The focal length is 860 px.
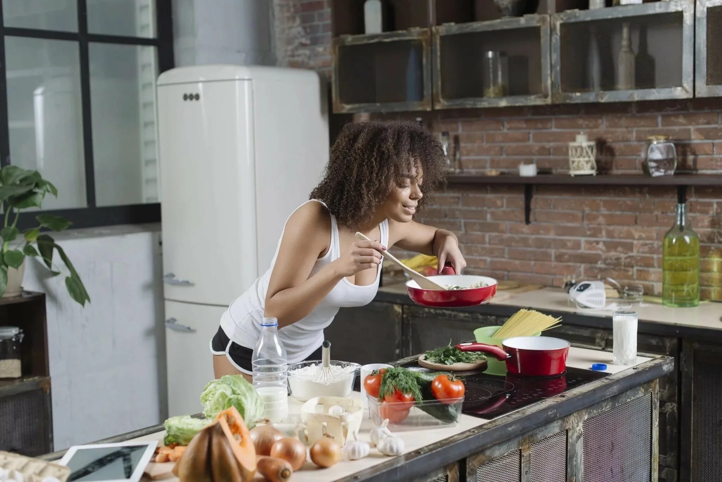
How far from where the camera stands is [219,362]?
2826mm

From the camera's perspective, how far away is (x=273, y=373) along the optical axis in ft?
7.05

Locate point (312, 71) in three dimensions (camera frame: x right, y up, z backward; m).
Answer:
(-0.27, 0.93, -4.68)

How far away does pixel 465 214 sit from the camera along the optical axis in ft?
15.2

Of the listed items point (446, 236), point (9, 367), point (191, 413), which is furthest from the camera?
point (191, 413)

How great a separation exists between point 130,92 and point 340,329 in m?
1.78

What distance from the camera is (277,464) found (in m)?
1.68

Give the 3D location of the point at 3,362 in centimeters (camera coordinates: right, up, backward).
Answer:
(-157, -54, -375)

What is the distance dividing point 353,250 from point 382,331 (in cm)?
191

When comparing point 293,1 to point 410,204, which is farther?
point 293,1

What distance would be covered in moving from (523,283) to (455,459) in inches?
102

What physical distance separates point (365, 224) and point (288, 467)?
113cm

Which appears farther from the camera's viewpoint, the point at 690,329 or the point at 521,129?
the point at 521,129

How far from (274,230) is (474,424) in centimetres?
249

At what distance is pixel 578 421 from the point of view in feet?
7.65

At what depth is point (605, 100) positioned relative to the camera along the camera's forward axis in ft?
12.2

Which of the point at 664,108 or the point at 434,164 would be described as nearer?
the point at 434,164

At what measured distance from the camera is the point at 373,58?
4.49 m

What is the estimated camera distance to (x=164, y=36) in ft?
15.9

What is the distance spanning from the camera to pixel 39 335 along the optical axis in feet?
12.6

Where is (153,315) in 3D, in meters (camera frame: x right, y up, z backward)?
(-1.13, -0.41, -4.68)

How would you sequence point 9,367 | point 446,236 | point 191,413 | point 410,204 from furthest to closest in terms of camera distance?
1. point 191,413
2. point 9,367
3. point 446,236
4. point 410,204

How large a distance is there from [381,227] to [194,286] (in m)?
1.87
